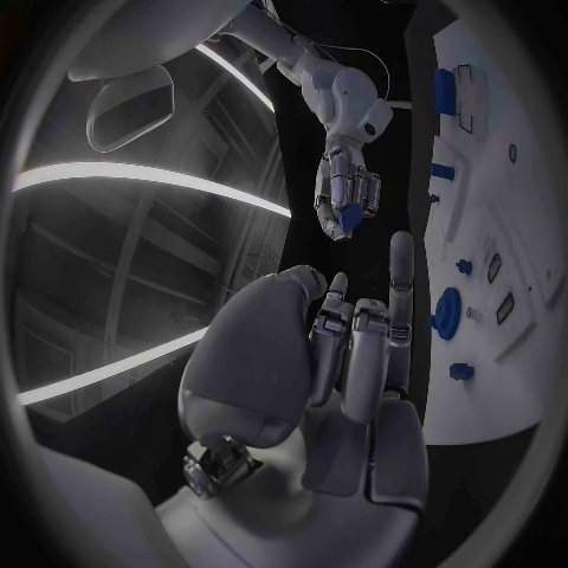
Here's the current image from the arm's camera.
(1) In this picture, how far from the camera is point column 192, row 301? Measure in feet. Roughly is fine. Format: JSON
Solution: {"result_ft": 8}
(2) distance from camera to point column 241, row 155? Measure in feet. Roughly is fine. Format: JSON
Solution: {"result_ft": 8}
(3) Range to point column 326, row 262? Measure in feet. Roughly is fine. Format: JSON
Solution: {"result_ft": 5}
